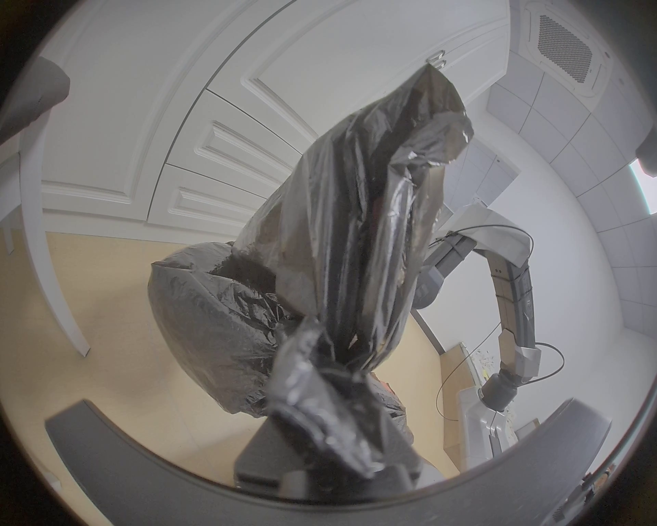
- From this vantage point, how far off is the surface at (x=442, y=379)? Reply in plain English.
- About 1.45 m from the camera.
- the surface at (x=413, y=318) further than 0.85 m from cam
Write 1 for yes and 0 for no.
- 1
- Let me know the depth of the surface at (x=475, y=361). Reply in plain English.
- Maybe 1.39 m.
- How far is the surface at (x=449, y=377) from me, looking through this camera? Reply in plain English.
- The camera is 1.40 m from the surface at (x=449, y=377).
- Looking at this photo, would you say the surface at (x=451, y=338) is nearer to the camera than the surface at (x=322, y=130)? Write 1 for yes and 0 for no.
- 0
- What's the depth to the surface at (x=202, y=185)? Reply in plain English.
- Estimated at 0.38 m.
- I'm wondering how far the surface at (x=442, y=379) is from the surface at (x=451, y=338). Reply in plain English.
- About 0.55 m.
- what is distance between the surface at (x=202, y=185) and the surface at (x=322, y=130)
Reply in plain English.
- Roughly 0.37 m in a straight line.
